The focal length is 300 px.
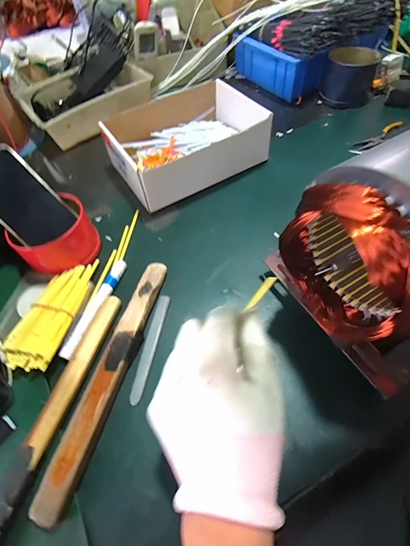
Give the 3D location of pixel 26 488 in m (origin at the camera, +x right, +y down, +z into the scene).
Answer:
(-0.164, 0.197, 0.272)

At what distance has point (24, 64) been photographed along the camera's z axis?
0.641 m

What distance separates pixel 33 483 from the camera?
0.276 m

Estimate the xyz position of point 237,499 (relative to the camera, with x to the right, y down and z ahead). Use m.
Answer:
(0.019, 0.129, 0.170)

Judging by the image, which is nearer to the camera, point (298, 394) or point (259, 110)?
point (298, 394)

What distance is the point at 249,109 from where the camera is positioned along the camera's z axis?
0.512 metres

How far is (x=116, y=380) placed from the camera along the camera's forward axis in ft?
1.028

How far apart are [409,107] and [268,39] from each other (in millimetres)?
318

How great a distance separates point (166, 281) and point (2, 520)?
27.6cm

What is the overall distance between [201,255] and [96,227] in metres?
0.177

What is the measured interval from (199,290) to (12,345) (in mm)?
222

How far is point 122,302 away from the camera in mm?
383

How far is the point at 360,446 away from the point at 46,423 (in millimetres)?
311

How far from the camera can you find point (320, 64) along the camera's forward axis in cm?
58.0

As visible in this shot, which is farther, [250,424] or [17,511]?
[17,511]

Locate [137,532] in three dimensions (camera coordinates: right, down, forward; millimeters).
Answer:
(-58, 223, 255)

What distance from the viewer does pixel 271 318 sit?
36.6 cm

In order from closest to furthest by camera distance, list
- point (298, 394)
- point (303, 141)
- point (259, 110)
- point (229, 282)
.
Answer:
point (298, 394) < point (229, 282) < point (259, 110) < point (303, 141)

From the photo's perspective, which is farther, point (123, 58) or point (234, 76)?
point (234, 76)

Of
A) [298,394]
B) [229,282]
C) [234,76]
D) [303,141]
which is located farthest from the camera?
[234,76]

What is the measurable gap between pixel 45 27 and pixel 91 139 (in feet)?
2.334

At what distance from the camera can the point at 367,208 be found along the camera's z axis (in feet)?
0.645

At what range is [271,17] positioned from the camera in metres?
0.626
